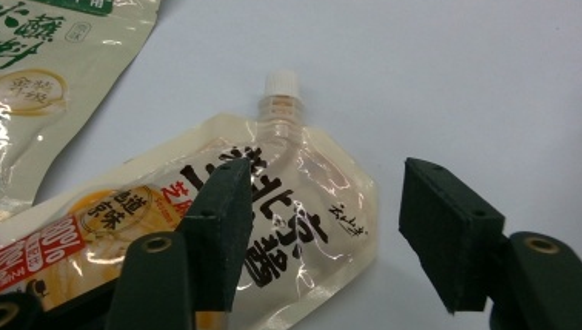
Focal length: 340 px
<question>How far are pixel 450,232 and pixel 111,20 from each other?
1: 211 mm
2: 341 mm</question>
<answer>1: 211 mm</answer>
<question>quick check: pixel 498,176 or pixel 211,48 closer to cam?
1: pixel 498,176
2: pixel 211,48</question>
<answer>1: pixel 498,176</answer>
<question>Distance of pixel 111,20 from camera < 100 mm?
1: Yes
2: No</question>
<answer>2: No</answer>
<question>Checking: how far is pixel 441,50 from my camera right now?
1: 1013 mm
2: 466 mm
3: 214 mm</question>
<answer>3: 214 mm</answer>
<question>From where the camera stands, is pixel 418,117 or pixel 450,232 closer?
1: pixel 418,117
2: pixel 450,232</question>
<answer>2: pixel 450,232</answer>
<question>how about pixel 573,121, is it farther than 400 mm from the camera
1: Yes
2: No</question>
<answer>2: No</answer>
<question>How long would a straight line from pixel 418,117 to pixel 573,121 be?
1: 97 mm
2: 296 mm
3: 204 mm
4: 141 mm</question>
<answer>1: 97 mm</answer>
